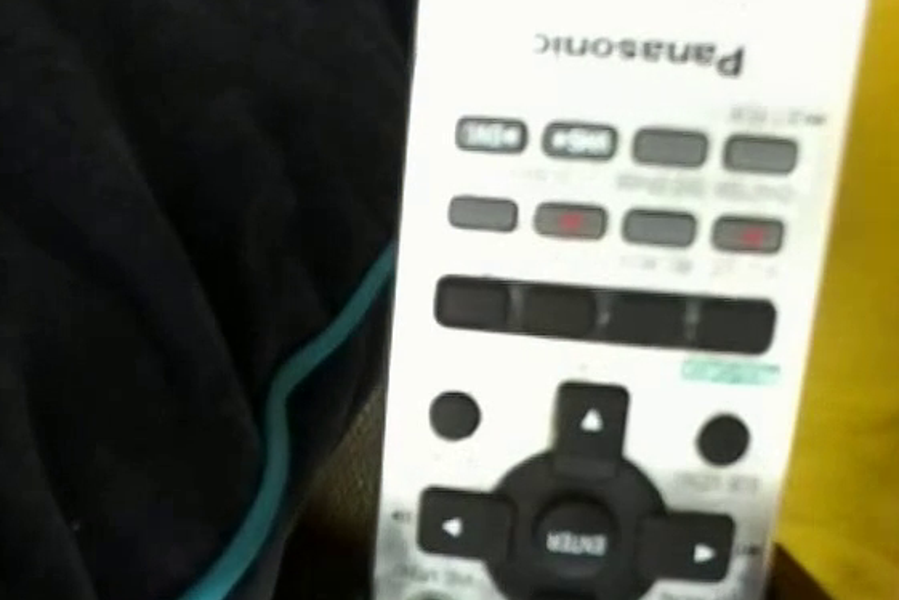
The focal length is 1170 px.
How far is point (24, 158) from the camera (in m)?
0.162
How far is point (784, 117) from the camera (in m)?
0.134
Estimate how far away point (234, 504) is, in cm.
17.7
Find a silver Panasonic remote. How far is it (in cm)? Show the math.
Position in the image: (643, 5)
Endpoints: (393, 336), (798, 390)
Size in pixels = √((798 - 393)² + (390 - 336)²) = 409 px
Actual size ≈ 5.0 cm
Depth = focal length · actual size / size in pixels = 1170 · 5.0 / 409 = 14.3 cm
